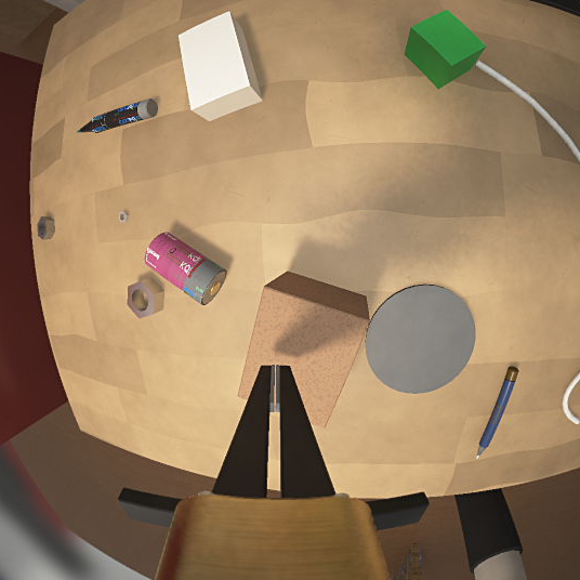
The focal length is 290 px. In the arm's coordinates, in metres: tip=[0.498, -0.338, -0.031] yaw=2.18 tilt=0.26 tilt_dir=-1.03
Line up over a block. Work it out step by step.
Block: at (218, 67)
Where the gripper would land: (281, 358)
Offset right in the image ≈ -0.061 m
Offset up in the image ≈ 0.201 m
Image right, in the arm's axes = (cos(yaw), sin(yaw)) = (cos(2.18), sin(2.18)) = (-0.572, 0.820)
Image up, in the arm's axes = (-sin(yaw), cos(yaw)) = (-0.820, -0.572)
Move = offset right × image right + offset up × image up = -0.061 × (-0.572, 0.820) + 0.201 × (-0.820, -0.572) = (-0.130, -0.165) m
Target = tip + move = (0.498, -0.338) + (-0.130, -0.165) = (0.368, -0.503) m
Distance to move = √((-0.130)² + (-0.165)²) = 0.210 m
Already lined up (within 0.02 m)? 0.210 ≥ 0.02, so no
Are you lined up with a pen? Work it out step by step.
Pen: at (498, 408)
Where the gripper would land: (281, 358)
Offset right in the image ≈ 0.184 m
Offset up in the image ≈ -0.060 m
Image right, in the arm's axes = (cos(yaw), sin(yaw)) = (cos(2.18), sin(2.18)) = (-0.572, 0.820)
Image up, in the arm's axes = (-sin(yaw), cos(yaw)) = (-0.820, -0.572)
Move = offset right × image right + offset up × image up = 0.184 × (-0.572, 0.820) + (-0.060) × (-0.820, -0.572) = (-0.056, 0.185) m
Target = tip + move = (0.498, -0.338) + (-0.056, 0.185) = (0.442, -0.153) m
Distance to move = √((-0.056)² + 0.185²) = 0.193 m
Lined up (within 0.02 m)? 0.193 ≥ 0.02, so no
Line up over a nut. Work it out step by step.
Nut: at (140, 301)
Where the gripper would land: (281, 358)
Offset right in the image ≈ -0.152 m
Offset up in the image ≈ 0.009 m
Image right, in the arm's axes = (cos(yaw), sin(yaw)) = (cos(2.18), sin(2.18)) = (-0.572, 0.820)
Image up, in the arm's axes = (-sin(yaw), cos(yaw)) = (-0.820, -0.572)
Move = offset right × image right + offset up × image up = -0.152 × (-0.572, 0.820) + 0.009 × (-0.820, -0.572) = (0.080, -0.130) m
Target = tip + move = (0.498, -0.338) + (0.080, -0.130) = (0.578, -0.468) m
Distance to move = √(0.080² + (-0.130)²) = 0.153 m
Already lined up (within 0.02 m)? 0.153 ≥ 0.02, so no
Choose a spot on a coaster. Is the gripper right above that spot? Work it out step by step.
Coaster: at (420, 339)
Where the gripper would land: (281, 358)
Offset right in the image ≈ 0.095 m
Offset up in the image ≈ 0.000 m
Image right, in the arm's axes = (cos(yaw), sin(yaw)) = (cos(2.18), sin(2.18)) = (-0.572, 0.820)
Image up, in the arm's axes = (-sin(yaw), cos(yaw)) = (-0.820, -0.572)
Move = offset right × image right + offset up × image up = 0.095 × (-0.572, 0.820) + 0.000 × (-0.820, -0.572) = (-0.054, 0.078) m
Target = tip + move = (0.498, -0.338) + (-0.054, 0.078) = (0.444, -0.260) m
Distance to move = √((-0.054)² + 0.078²) = 0.095 m
Lined up (within 0.02 m)? 0.095 ≥ 0.02, so no
